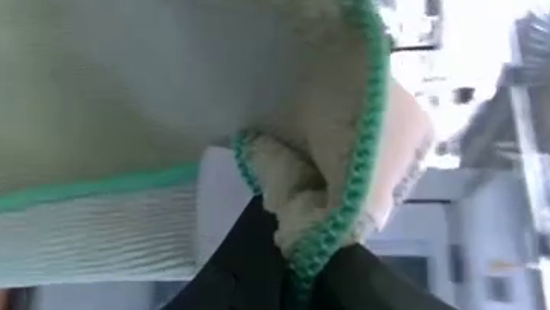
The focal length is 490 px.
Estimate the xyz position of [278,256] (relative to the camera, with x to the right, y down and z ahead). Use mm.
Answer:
(0, 17, 84)

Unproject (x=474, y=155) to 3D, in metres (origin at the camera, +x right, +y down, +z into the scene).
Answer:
(1.546, 0.002, 4.068)

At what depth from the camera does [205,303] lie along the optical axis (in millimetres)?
63

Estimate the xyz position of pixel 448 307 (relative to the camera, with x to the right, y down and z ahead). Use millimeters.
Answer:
(22, 19, 66)

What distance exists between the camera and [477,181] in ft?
12.449

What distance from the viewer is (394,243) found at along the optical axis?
143.86 inches

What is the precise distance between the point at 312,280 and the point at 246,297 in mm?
14

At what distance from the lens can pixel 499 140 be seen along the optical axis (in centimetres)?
401.8

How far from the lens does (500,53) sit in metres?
3.872

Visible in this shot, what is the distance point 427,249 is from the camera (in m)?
3.626

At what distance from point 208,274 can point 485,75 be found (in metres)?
4.206

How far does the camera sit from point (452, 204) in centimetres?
377.3

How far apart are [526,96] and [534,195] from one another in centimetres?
76.5

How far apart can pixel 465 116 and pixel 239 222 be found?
4.188 meters

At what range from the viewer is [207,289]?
6.7cm

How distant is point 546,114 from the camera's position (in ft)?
12.412
